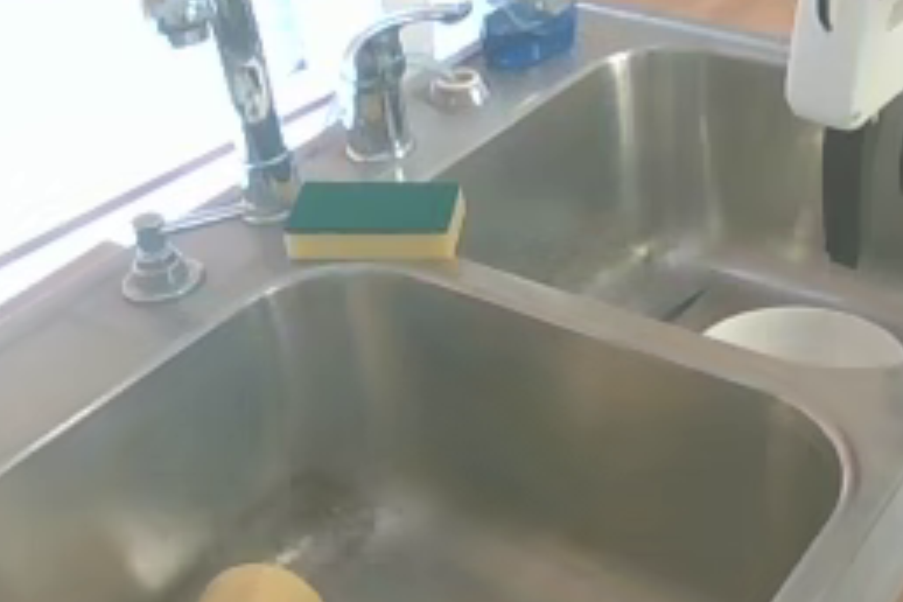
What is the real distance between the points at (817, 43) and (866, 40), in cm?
2.1
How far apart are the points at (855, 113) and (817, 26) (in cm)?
4.4
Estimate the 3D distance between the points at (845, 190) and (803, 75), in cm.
8.9
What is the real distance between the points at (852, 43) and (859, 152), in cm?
8.0
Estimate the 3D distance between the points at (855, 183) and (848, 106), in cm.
7.4
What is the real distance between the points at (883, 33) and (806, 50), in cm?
3.7
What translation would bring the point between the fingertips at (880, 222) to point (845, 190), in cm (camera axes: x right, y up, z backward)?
-2.9, 1.3, 6.2
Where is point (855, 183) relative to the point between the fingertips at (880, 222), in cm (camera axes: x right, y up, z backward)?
-2.5, 1.6, 6.9
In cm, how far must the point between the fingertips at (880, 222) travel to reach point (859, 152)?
9.1
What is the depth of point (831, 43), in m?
0.61
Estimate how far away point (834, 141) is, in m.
0.68
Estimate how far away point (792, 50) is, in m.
0.62
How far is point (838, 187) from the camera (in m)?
0.69
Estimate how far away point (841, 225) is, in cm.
70.6
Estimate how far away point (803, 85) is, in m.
0.62
